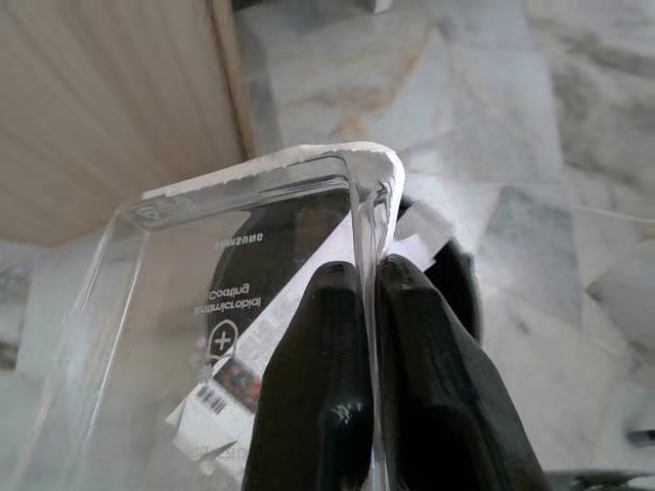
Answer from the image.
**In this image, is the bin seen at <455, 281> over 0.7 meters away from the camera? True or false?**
false

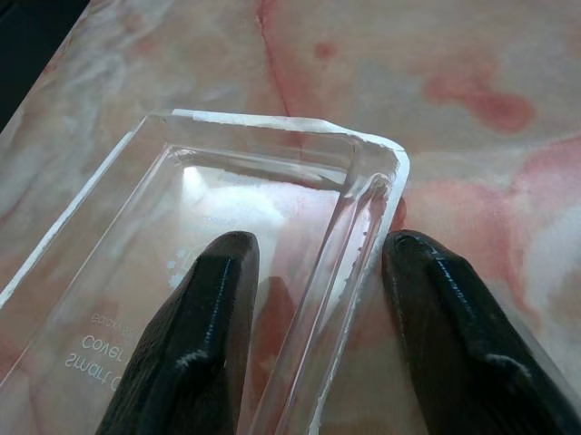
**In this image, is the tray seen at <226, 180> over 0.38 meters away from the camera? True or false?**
false

